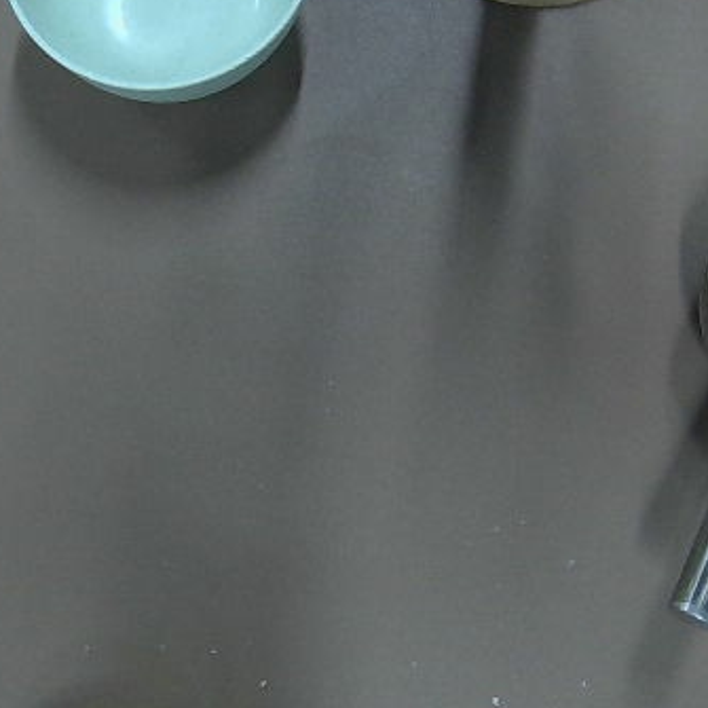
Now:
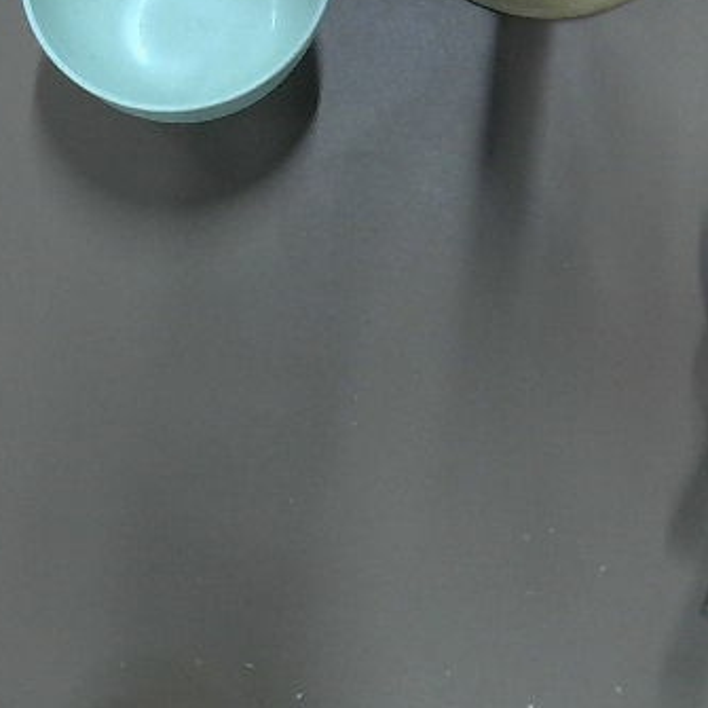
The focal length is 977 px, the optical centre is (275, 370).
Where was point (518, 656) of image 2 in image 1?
[486, 648]
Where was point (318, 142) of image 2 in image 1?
[298, 126]
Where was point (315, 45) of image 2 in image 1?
[299, 27]
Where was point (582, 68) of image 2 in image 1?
[567, 58]
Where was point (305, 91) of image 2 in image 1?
[288, 75]
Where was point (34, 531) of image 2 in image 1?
[2, 512]
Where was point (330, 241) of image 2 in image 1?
[308, 227]
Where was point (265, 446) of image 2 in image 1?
[236, 432]
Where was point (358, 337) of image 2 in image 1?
[333, 323]
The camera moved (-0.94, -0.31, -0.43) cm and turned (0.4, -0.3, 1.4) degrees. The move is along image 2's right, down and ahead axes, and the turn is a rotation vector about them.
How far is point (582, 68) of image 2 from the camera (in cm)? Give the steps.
Match in image 1: (567, 58)
Lens distortion: small
Corrected for the turn = (567, 58) rotated by (-0.4, 0.3, -1.4) degrees = (564, 58)
Parallax in x = 564 - 582 = -18 px
Pixels from centre = 564 - 275 = 289 px
Depth = (focal length * move right - pixels from centre * move ahead) / parallax = (977 * (-0.94) - 289 * (-0.43)) / (-18) = (-918.38 - (-124.27)) / (-18) = -794.11 / (-18) = 44.1 cm
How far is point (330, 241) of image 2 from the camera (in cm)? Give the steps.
Match in image 1: (308, 227)
Lens distortion: small
Corrected for the turn = (308, 227) rotated by (-0.4, 0.3, -1.4) degrees = (310, 233)
Parallax in x = 310 - 330 = -20 px
Pixels from centre = 310 - 275 = 35 px
Depth = (focal length * move right - pixels from centre * move ahead) / parallax = (977 * (-0.94) - 35 * (-0.43)) / (-20) = (-918.38 - (-15.05)) / (-20) = -903.33 / (-20) = 45.2 cm
